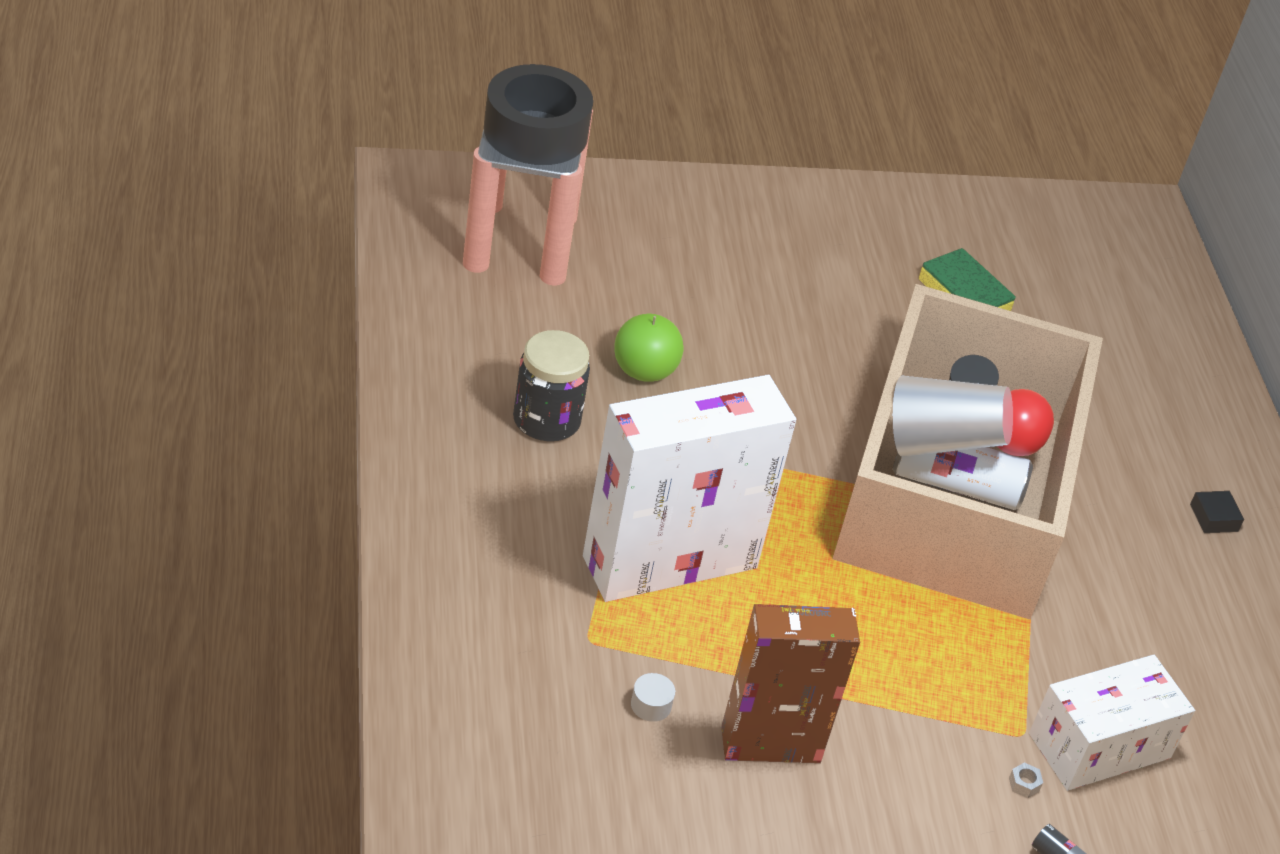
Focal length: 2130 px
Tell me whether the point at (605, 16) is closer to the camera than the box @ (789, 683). no
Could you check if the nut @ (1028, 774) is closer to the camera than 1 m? no
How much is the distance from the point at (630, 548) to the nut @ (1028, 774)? 0.42 m
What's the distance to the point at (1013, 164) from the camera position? 3.71 m
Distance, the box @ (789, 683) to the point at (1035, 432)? 0.45 m
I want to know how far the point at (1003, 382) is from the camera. 2.26 m
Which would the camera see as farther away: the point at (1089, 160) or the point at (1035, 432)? the point at (1089, 160)
